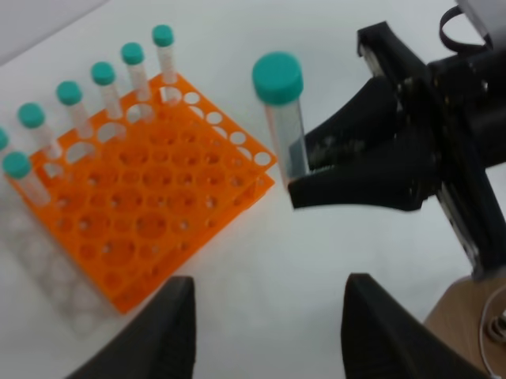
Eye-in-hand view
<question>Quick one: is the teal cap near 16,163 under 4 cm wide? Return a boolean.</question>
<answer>True</answer>
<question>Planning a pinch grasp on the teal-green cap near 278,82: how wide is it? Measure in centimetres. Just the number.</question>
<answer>2.1</answer>
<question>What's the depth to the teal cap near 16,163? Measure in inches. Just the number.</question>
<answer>14.5</answer>
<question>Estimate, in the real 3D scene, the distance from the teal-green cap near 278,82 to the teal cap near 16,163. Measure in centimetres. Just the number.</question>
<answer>25.2</answer>
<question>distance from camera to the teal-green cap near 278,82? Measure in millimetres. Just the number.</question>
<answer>207</answer>
